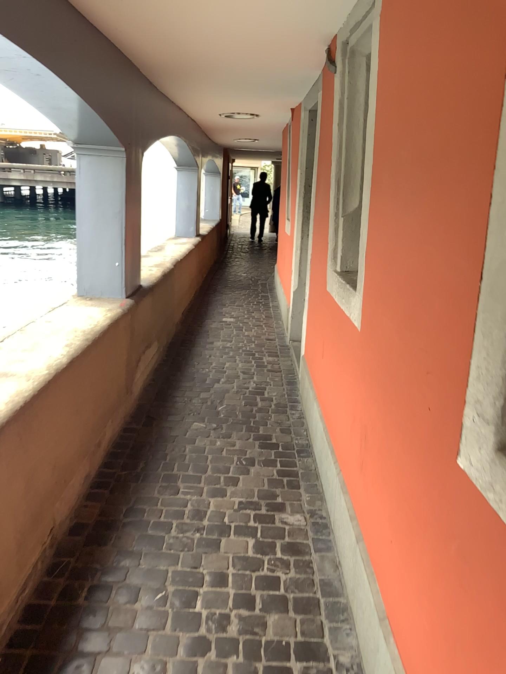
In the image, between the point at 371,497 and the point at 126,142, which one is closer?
the point at 371,497

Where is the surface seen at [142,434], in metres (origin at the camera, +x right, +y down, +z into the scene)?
(-0.60, 0.57, 3.07)

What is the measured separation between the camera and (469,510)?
99 cm

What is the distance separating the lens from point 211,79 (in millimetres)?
3602

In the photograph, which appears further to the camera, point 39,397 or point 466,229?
point 39,397

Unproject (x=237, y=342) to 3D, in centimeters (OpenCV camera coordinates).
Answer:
(-13, 11, 489)

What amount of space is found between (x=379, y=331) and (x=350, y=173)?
106 centimetres

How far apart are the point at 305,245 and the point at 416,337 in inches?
128

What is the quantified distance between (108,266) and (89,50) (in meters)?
1.29

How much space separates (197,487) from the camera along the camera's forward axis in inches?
101

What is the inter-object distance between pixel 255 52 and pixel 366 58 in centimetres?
91

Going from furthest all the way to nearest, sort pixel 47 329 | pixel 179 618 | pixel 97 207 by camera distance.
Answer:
pixel 97 207 > pixel 47 329 > pixel 179 618

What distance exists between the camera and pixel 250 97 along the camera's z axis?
4320 millimetres

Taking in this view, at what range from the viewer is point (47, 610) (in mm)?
1813

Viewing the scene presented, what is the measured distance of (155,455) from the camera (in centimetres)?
284

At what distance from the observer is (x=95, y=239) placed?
3.31 meters

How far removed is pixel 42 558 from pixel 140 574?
1.19ft

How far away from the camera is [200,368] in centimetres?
417

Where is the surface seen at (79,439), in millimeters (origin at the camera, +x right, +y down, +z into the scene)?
(-752, 480, 2451)

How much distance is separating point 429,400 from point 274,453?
1.80 metres

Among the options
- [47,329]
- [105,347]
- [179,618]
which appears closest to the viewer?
[179,618]

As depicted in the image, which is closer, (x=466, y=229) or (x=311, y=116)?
(x=466, y=229)

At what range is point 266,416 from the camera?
3391 mm
